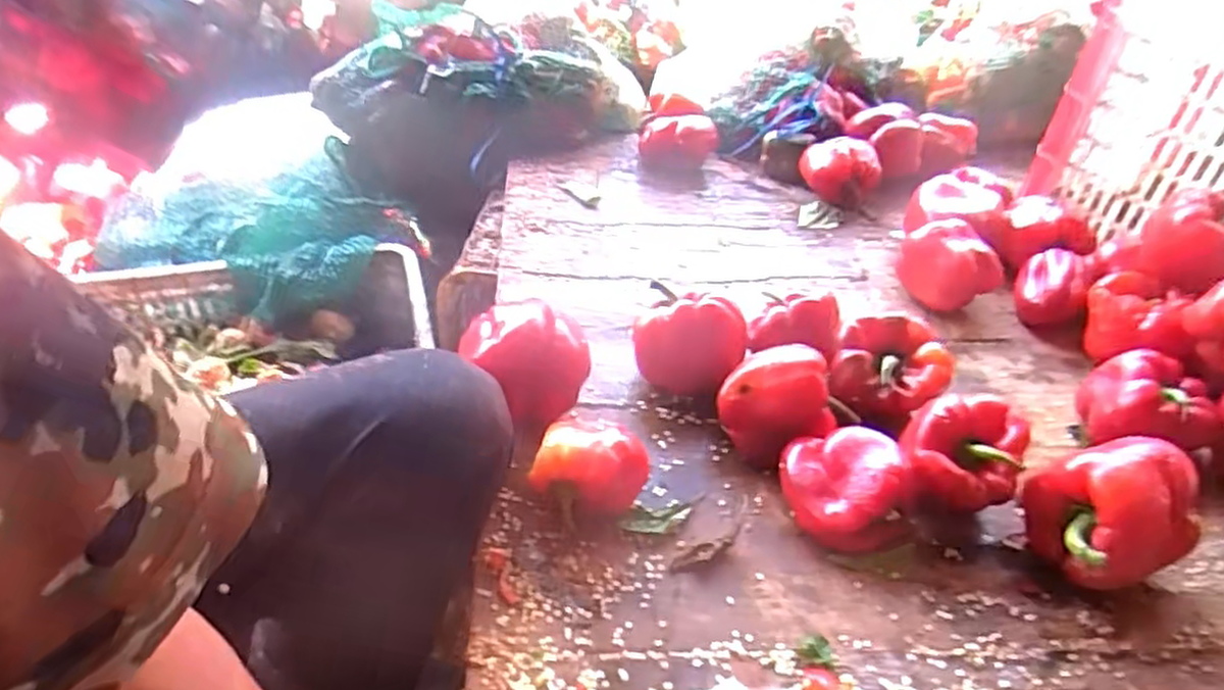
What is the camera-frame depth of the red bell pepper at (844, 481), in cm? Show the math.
Edge pixels: (779, 484), (910, 484)
Physical size across the view ~ 9.9 cm
Apparent size = 910 - 779 = 131 px
Focal length ~ 760 px
Depth = focal length * physical size / apparent size = 760 * 9.9 / 131 = 57.4 cm
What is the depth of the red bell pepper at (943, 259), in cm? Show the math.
Edge pixels: (904, 289), (986, 242)
Physical size across the view ~ 10.4 cm
Apparent size = sqrt((986 - 904)**2 + (289 - 242)**2) = 95 px
Depth = focal length * physical size / apparent size = 760 * 10.4 / 95 = 83.2 cm
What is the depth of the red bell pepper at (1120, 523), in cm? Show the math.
Edge pixels: (1019, 504), (1197, 504)
Physical size across the view ~ 13.0 cm
Apparent size = 1197 - 1019 = 178 px
Depth = focal length * physical size / apparent size = 760 * 13.0 / 178 = 55.5 cm
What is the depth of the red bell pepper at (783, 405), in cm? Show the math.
Edge pixels: (773, 347), (772, 466)
Physical size across the view ~ 10.0 cm
Apparent size = sqrt((773 - 772)**2 + (466 - 347)**2) = 119 px
Depth = focal length * physical size / apparent size = 760 * 10.0 / 119 = 63.9 cm
